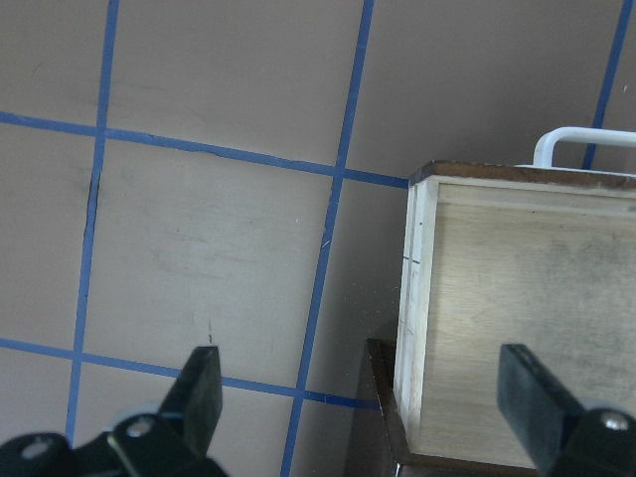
1. What's the depth of pixel (53, 95) in this frame in inches? Leave out the unit.
17.9
2. Estimate how far from the lens pixel (320, 186) is. Measure in inches. Leave out the unit.
18.2
3. Which is the more distant of pixel (416, 178) and pixel (432, 115)?
pixel (432, 115)
4. So how far is pixel (320, 186) from pixel (282, 155) in inches? Leave out the unit.
1.9
5. Estimate the distance that separates pixel (53, 95) and pixel (432, 115). Measure in inches. Leave out the unit.
14.7
6. How far off is pixel (282, 155) from whoever took this picture in inches? Leave out the unit.
18.1
7. How far is pixel (347, 110) from where the picture was taken in inches? Leave out the unit.
17.8
8. How far from pixel (131, 329) is pixel (347, 110) in inches? Leave out the unit.
12.4
